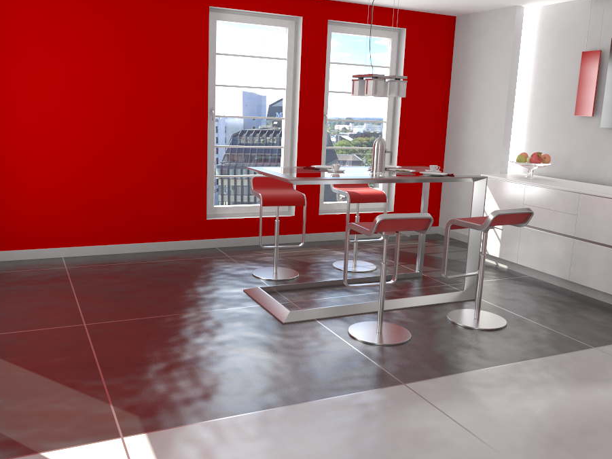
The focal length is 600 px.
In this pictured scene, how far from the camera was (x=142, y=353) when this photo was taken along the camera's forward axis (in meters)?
3.56

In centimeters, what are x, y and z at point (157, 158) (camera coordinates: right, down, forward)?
(-145, -69, 585)

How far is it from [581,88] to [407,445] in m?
4.39

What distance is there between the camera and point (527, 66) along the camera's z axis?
6.40m

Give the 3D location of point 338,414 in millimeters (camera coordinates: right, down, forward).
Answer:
(159, 902, 2953)

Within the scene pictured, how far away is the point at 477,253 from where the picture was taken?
4.82m

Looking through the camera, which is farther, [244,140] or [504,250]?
[244,140]

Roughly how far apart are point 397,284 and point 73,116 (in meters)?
3.28

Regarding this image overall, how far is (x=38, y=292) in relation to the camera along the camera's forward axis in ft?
15.0

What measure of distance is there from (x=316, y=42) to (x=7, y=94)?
3058mm

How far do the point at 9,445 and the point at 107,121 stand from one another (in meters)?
3.63

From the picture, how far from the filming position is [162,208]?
19.6ft

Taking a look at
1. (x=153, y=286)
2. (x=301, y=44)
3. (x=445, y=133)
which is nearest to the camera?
(x=153, y=286)

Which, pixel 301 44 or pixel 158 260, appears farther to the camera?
pixel 301 44

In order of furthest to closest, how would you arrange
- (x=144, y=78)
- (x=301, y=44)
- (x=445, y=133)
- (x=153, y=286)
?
(x=445, y=133), (x=301, y=44), (x=144, y=78), (x=153, y=286)

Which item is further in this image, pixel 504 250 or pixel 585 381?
pixel 504 250

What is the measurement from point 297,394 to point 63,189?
3.48 m

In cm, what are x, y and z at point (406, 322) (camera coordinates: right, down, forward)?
(71, 66, 428)

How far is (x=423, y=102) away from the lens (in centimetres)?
708

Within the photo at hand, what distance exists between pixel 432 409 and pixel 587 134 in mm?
3874

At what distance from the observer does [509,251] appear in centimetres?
584

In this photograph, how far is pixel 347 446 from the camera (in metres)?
2.68

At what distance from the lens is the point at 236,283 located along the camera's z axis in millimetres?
5048
